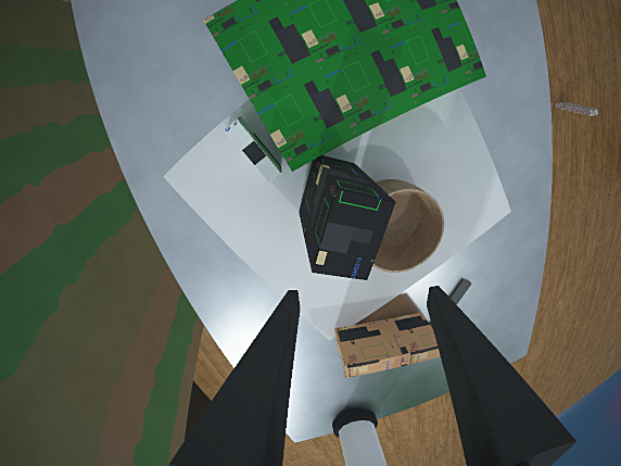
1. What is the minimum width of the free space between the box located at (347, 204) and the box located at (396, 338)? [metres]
0.165 metres
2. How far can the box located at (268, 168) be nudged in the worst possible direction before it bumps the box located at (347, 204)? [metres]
0.030 metres
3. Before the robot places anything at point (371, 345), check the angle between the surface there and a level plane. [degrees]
90°
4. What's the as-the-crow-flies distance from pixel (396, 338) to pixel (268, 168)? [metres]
0.275 metres
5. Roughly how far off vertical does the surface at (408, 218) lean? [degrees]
90°
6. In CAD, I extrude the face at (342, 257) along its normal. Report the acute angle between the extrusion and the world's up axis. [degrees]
0°
